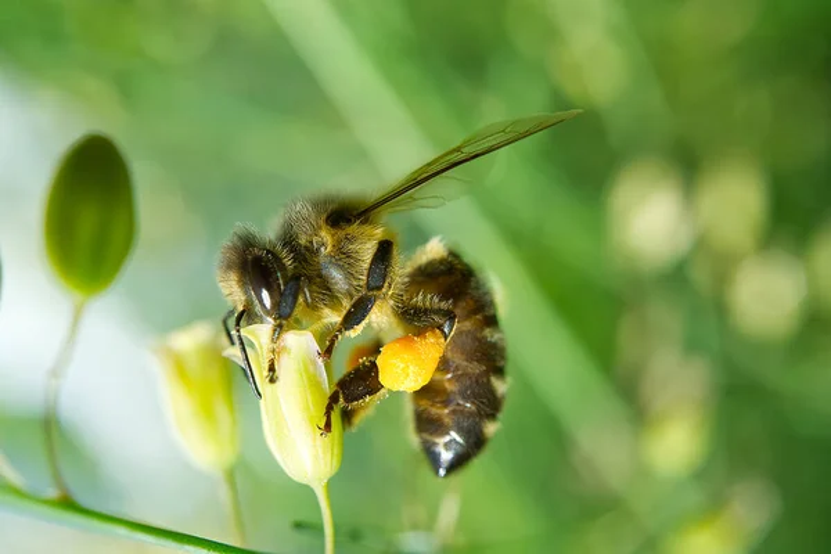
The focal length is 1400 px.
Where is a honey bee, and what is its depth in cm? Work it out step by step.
Position in the image: (384, 297)
Edge pixels: (240, 227), (503, 391)
Size in pixels = sqrt((503 - 240)**2 + (391 - 227)**2) = 310 px
Physical size ~ 1.1 cm
Distance from the camera = focal length * physical size / size in pixels = 1400 * 1.1 / 310 = 5.0 cm
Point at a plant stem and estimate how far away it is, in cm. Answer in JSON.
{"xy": [54, 402], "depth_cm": 4.8}
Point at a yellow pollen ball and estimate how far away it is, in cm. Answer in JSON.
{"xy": [410, 360], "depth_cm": 4.7}
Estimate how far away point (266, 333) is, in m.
0.046
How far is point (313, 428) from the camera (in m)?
0.046
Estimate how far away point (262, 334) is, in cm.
4.6
